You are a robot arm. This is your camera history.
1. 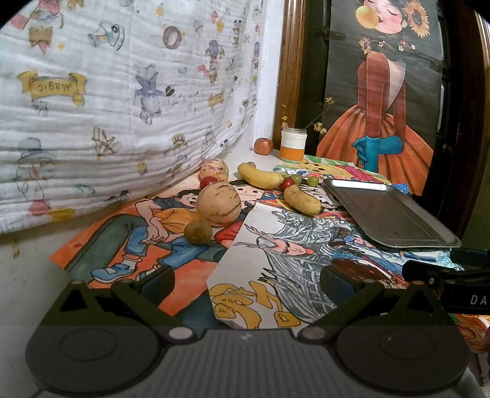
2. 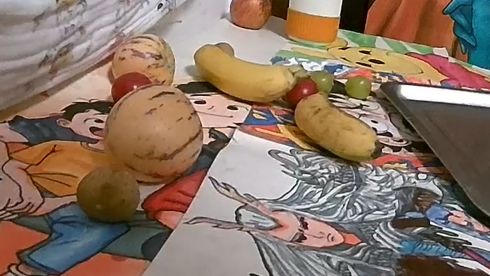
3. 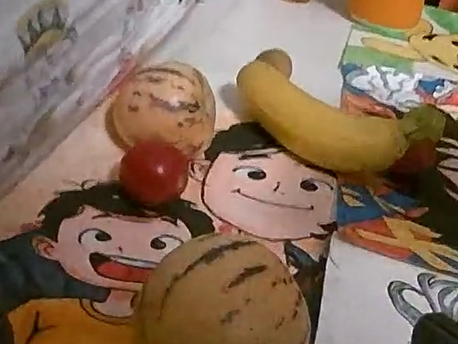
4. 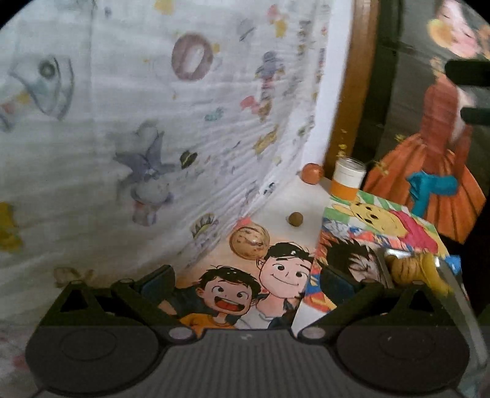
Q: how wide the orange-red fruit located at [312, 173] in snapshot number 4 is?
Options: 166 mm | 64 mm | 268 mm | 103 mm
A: 64 mm
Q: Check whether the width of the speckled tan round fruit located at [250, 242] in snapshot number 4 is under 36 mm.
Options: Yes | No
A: No
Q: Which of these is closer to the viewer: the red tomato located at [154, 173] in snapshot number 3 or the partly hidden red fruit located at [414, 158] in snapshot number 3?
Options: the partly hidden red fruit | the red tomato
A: the red tomato
